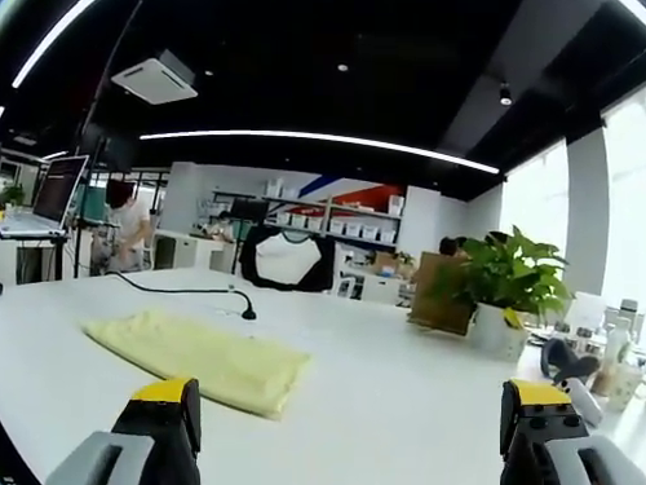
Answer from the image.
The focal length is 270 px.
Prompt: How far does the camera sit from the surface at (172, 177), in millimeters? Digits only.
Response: 5973

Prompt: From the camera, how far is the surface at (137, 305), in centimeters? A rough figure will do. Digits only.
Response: 52

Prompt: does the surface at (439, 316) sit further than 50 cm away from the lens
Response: Yes.

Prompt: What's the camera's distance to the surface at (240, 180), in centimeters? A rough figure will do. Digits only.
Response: 581

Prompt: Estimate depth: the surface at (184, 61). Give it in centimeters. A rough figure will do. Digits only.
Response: 241

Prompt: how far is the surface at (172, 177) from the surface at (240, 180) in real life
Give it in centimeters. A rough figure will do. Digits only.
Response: 197

